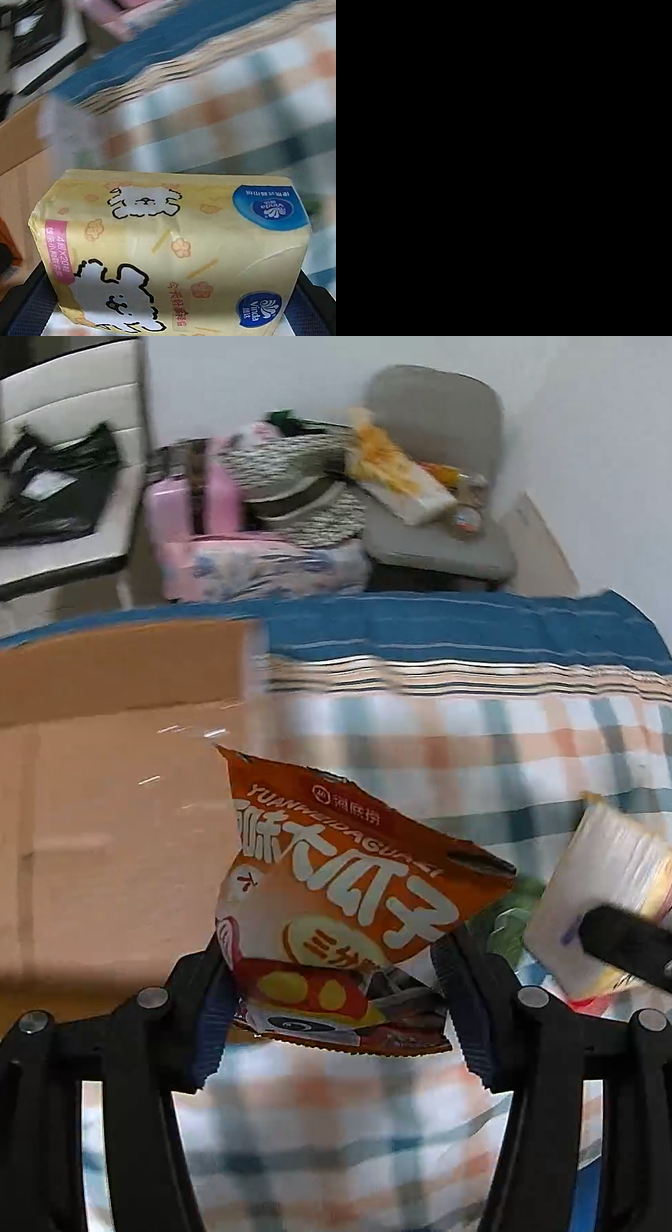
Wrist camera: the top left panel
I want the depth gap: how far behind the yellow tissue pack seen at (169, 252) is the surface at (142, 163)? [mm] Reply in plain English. Compared with the yellow tissue pack seen at (169, 252), the surface at (142, 163) is farther from the lens by 249mm.
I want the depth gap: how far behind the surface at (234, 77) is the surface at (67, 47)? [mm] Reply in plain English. Compared with the surface at (234, 77), the surface at (67, 47) is farther from the lens by 632mm.
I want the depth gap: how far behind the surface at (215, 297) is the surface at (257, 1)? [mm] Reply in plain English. Compared with the surface at (215, 297), the surface at (257, 1) is farther from the lens by 206mm.
